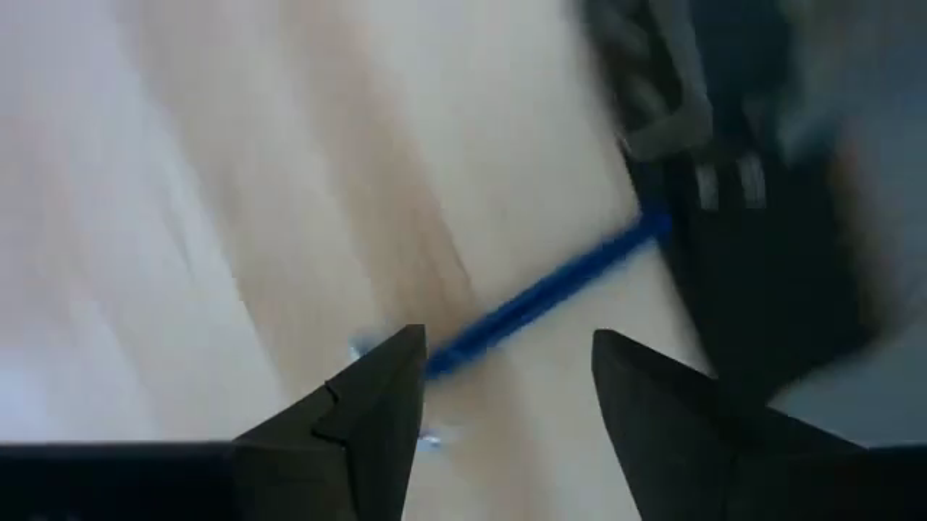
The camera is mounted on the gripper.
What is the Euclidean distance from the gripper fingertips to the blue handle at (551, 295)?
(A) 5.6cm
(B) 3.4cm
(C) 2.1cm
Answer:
(A) 5.6cm
